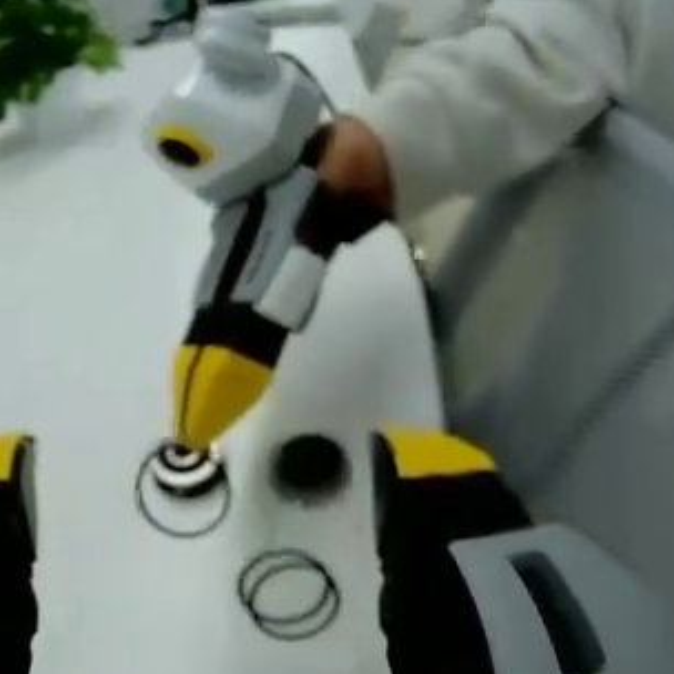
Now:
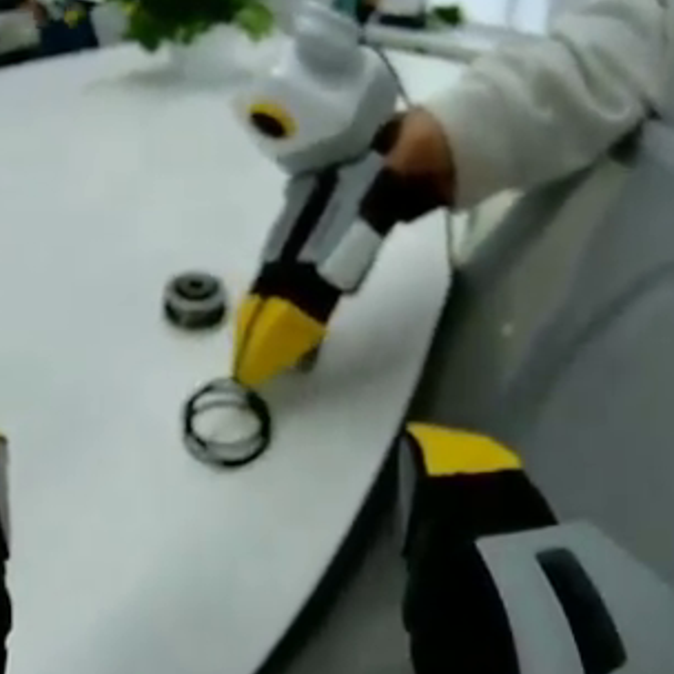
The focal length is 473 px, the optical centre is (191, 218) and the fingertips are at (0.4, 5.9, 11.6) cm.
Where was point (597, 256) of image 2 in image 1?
[585, 269]
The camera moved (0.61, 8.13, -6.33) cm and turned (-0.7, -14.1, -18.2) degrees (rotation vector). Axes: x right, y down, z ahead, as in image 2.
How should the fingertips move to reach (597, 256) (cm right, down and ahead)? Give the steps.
Match in image 1: (585, 269)
Lens distortion: too large to triangulate
Estimated depth ~ 19.8 cm
Right of the camera ~ 23.6 cm
Down from the camera ~ 2.2 cm
Offset = (right, down, depth) - fingertips = (23.6, 2.2, 19.8) - (0.4, 5.9, 11.6) = (23.2, -3.7, 8.2) cm
Between the fingers? no
